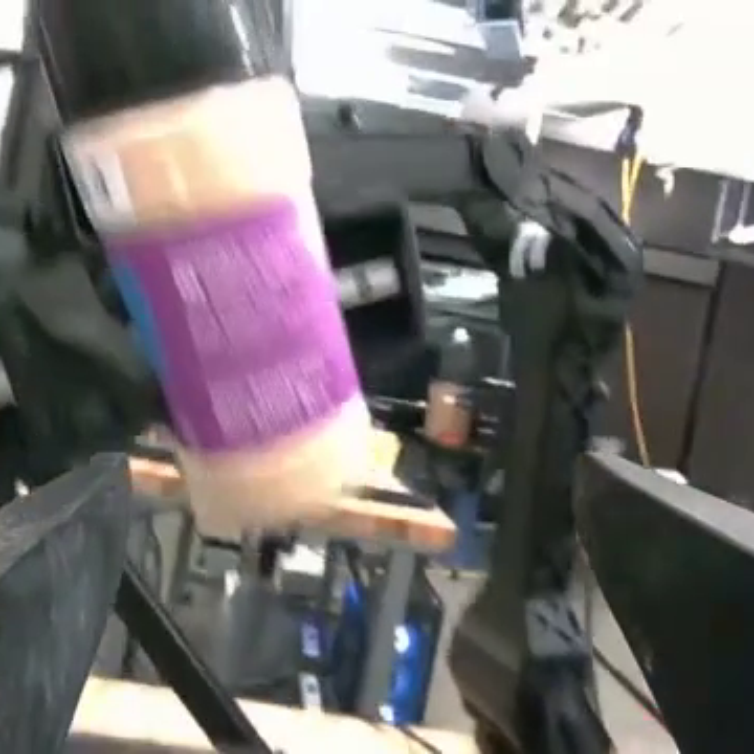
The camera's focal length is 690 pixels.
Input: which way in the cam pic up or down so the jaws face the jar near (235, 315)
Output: Up, as the camera sees it.
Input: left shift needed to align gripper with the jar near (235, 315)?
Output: Yep.
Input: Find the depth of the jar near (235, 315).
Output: I'd estimate 0.148 m.
